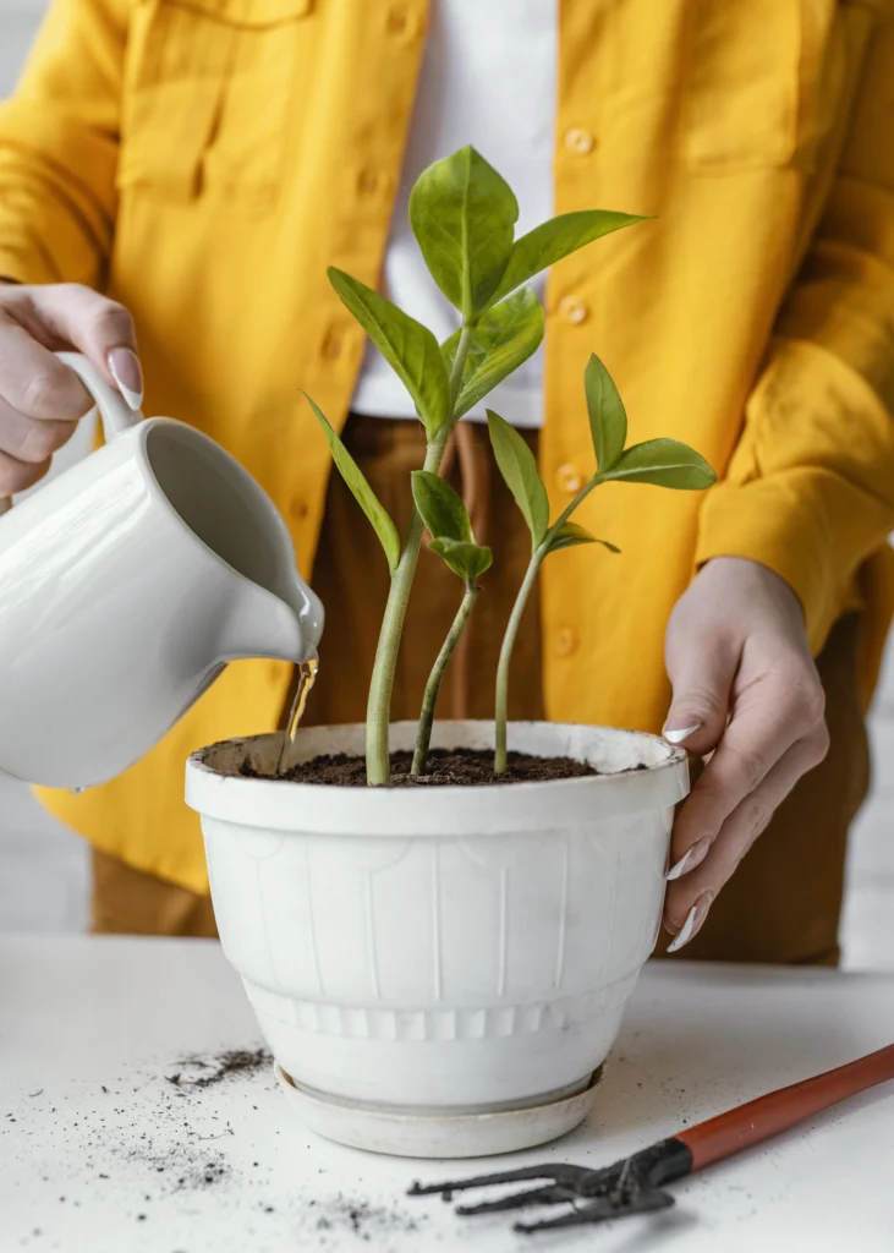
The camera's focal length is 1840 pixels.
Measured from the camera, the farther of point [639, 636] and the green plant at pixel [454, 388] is point [639, 636].
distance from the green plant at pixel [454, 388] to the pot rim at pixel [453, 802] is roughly 0.161 m
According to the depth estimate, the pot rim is 0.629 m from the camera.
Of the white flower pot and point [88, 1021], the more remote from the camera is point [88, 1021].
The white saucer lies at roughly 0.669 m from the camera.
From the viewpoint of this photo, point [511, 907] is 0.642 m away.
